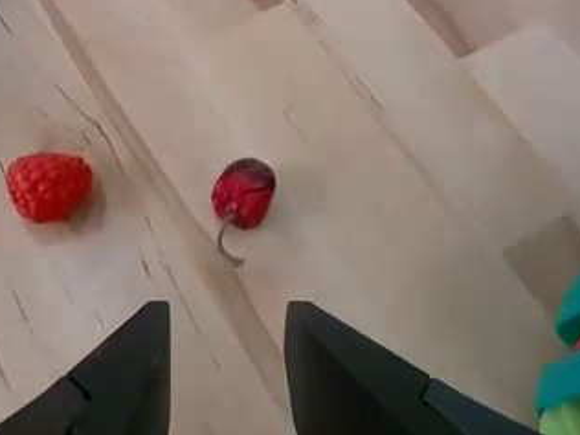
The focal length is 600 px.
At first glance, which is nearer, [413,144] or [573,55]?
[413,144]

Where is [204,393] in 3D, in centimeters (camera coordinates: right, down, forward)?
(-2.7, 5.5, 18.2)

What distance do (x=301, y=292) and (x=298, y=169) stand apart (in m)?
0.04

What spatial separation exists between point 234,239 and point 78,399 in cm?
13.9

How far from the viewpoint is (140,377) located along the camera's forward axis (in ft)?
0.23

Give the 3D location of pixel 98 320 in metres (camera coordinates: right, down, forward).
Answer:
(-0.062, 0.033, 0.184)

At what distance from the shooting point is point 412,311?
20.5 cm

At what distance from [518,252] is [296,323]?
0.14m

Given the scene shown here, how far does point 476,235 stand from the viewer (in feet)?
0.72

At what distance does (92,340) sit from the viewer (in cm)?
18.1

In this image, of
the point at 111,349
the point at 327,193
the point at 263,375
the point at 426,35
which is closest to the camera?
the point at 111,349

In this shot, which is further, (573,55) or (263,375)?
(573,55)

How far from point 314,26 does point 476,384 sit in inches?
5.68

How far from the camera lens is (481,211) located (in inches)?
8.83

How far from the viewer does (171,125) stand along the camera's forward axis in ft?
0.70

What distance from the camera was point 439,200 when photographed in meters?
0.22

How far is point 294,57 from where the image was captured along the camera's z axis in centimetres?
23.6

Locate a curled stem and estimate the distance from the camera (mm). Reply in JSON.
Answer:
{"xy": [221, 248], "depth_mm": 201}
